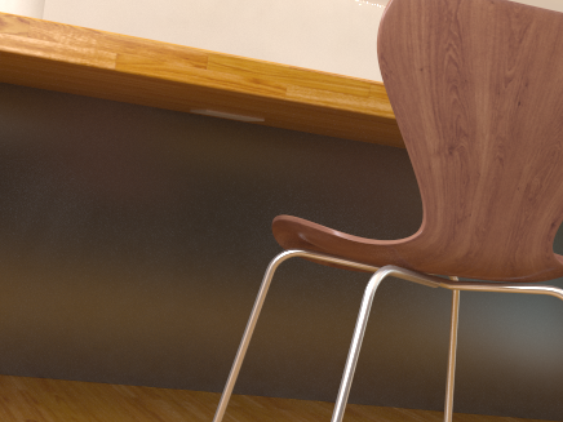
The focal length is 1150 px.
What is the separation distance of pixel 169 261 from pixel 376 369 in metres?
0.53

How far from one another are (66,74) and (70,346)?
0.73 metres

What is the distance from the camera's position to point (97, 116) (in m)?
2.21

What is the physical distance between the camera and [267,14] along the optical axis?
445 inches

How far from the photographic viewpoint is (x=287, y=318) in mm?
2404

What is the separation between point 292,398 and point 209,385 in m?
0.19

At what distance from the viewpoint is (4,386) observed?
2.08 m

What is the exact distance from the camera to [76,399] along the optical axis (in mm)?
2070

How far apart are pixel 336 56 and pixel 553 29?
10346 mm

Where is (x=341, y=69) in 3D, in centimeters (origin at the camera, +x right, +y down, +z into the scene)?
(60, -144, 1165)

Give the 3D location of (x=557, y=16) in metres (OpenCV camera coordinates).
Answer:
(0.32, -0.23, 1.37)

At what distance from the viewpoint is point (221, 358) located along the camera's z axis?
2.35 metres

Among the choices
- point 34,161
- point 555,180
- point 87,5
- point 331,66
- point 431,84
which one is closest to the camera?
point 431,84

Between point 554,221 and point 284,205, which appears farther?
point 284,205

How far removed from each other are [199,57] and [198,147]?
779 millimetres

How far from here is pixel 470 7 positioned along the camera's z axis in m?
1.33

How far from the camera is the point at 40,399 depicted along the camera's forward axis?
202cm

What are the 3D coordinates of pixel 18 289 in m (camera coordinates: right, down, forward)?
(-0.51, 0.15, 2.18)

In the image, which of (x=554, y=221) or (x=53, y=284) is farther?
(x=53, y=284)

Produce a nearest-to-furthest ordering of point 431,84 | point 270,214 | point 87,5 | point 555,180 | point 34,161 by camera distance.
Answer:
point 431,84 < point 555,180 < point 34,161 < point 270,214 < point 87,5

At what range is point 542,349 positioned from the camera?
2654 mm

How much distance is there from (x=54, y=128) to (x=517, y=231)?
106 centimetres

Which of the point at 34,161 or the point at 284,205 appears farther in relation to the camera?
the point at 284,205
